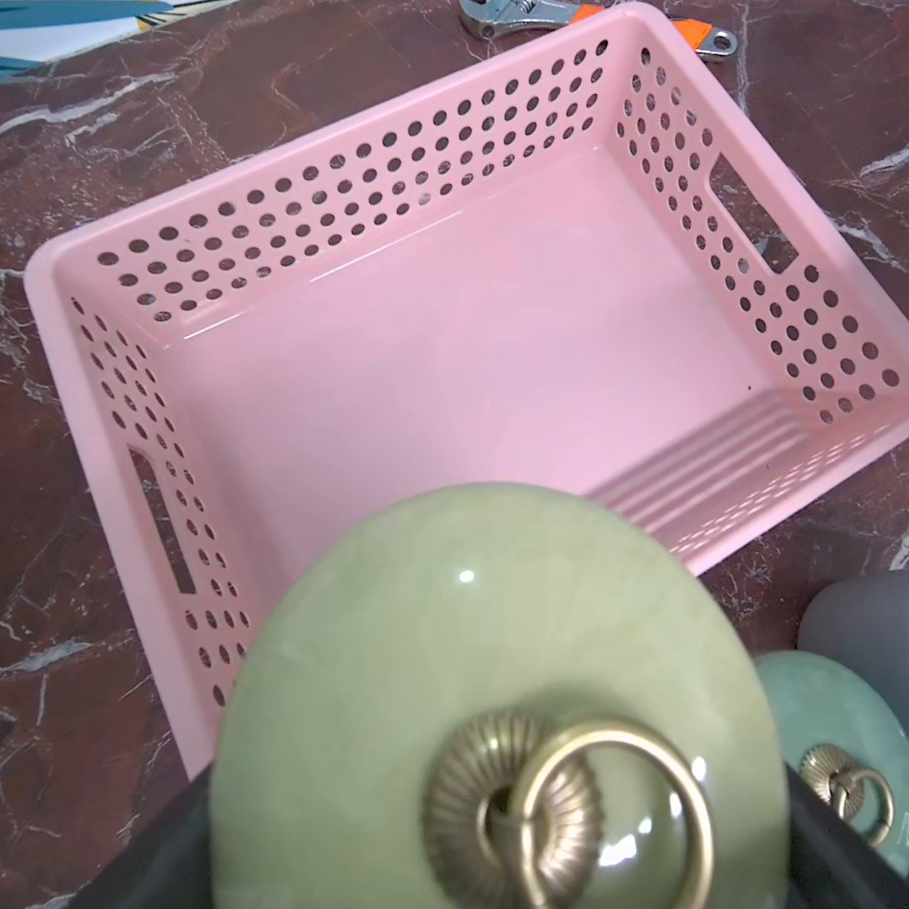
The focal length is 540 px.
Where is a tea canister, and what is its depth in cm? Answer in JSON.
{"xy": [474, 607], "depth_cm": 7.2}
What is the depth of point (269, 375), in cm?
31.1
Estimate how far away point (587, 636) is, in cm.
7.1
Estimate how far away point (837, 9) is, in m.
0.42
